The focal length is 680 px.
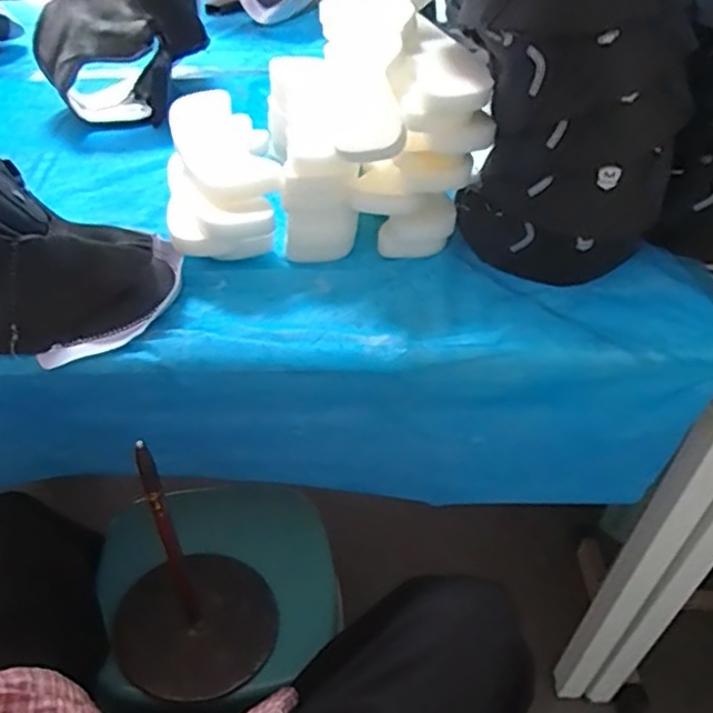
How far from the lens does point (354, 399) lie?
0.607 metres

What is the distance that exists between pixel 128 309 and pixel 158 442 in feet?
0.489

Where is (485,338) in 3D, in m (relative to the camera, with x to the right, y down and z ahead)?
(0.111, -0.014, 0.597)

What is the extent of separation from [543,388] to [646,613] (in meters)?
0.501

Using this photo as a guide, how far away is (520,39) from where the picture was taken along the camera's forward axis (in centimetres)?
55.8

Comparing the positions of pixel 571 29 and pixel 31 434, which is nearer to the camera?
pixel 571 29

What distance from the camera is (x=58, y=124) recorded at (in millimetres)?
950

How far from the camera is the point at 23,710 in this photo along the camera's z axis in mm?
470

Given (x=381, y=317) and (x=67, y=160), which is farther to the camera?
(x=67, y=160)

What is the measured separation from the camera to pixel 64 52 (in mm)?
891

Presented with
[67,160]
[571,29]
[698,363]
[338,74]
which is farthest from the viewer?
[67,160]

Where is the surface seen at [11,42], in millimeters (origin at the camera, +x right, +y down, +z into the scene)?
(-623, -561, 1233)

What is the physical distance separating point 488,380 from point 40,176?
2.027 ft

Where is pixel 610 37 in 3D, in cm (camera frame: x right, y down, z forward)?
(18.4, -23.1, 53.4)

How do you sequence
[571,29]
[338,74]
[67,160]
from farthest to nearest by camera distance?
1. [67,160]
2. [338,74]
3. [571,29]

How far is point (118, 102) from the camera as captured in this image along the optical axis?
1.009 m

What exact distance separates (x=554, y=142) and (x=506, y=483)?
343 mm

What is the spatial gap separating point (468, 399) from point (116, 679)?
17.67 inches

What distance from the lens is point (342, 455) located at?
687 mm

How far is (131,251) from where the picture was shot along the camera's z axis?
604 millimetres

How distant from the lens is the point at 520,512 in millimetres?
1170

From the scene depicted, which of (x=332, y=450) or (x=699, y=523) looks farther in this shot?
(x=699, y=523)

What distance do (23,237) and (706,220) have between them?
62.9 centimetres
